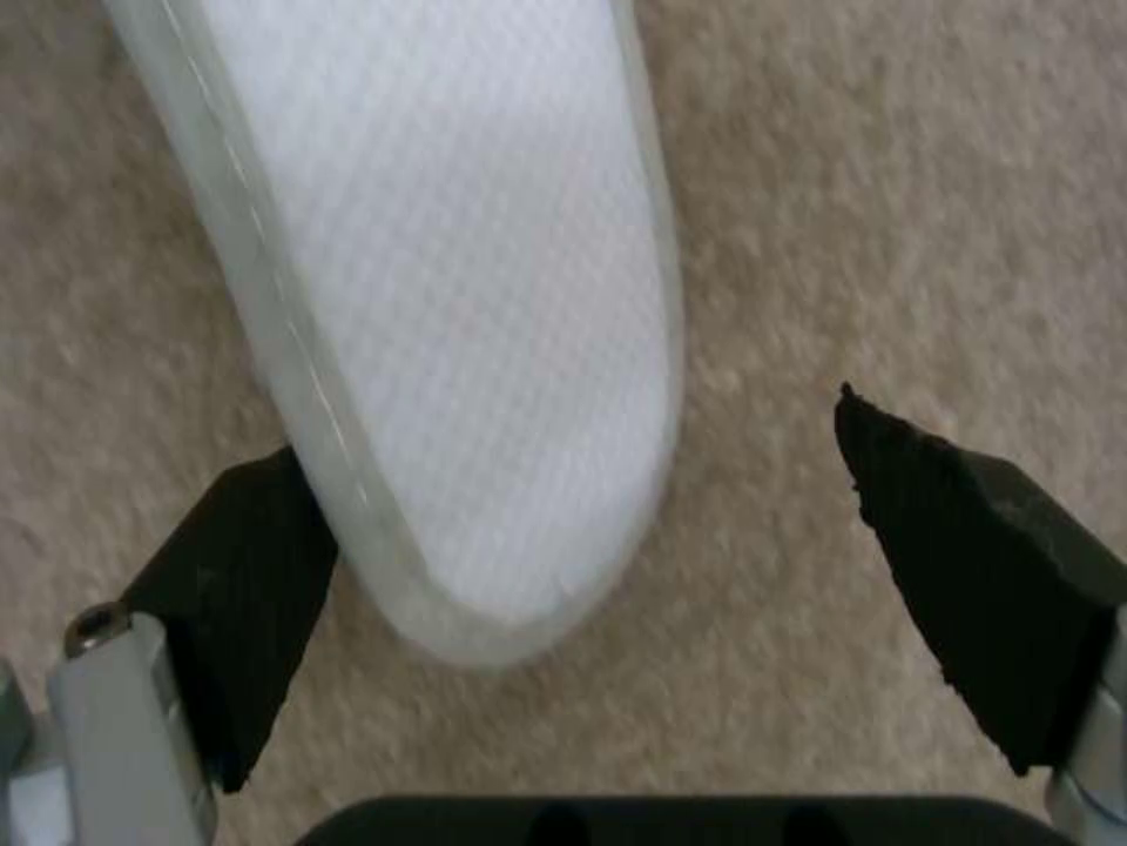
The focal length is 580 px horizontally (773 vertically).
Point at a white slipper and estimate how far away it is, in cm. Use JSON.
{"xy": [429, 178], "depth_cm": 9.7}
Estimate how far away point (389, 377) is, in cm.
9.4
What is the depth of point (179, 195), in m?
0.105
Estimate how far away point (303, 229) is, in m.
0.086
